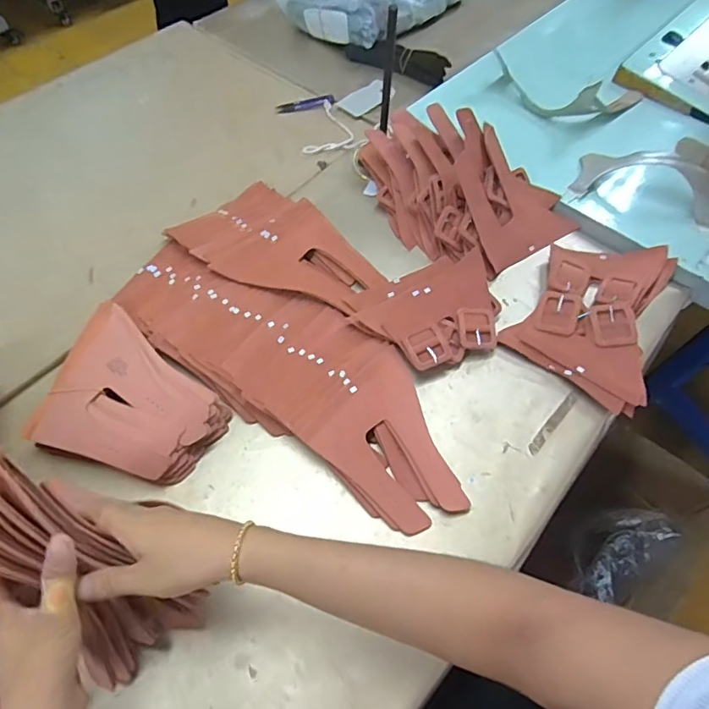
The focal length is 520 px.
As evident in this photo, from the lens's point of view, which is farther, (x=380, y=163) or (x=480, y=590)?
(x=380, y=163)

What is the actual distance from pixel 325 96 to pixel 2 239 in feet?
1.77

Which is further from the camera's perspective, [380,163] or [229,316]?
[380,163]

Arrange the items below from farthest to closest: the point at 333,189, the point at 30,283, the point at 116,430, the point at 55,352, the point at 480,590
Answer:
the point at 333,189
the point at 30,283
the point at 55,352
the point at 116,430
the point at 480,590

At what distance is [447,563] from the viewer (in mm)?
368

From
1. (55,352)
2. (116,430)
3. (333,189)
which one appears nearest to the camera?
(116,430)

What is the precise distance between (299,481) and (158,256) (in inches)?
14.23

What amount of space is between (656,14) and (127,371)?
3.706ft

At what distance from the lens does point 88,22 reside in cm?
231.5

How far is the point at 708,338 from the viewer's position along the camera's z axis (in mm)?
1051

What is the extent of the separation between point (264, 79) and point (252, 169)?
0.765 feet

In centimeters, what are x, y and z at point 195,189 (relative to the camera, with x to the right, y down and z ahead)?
(-23.5, -24.2, 76.1)

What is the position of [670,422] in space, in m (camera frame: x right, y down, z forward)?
(0.743, 0.160, 1.217)

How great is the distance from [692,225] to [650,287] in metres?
0.13

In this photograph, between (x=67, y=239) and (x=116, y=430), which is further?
(x=67, y=239)

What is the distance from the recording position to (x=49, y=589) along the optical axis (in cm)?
35.4

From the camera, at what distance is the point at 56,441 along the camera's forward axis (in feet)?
1.71

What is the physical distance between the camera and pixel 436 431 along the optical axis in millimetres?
563

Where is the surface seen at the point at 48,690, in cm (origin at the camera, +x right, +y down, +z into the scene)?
(-19.5, 21.4, 33.0)

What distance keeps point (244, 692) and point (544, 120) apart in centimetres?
83.6

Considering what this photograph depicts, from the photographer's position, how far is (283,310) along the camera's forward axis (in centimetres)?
63.1

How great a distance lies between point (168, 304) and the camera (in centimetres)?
62.4

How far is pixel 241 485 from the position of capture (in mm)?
537
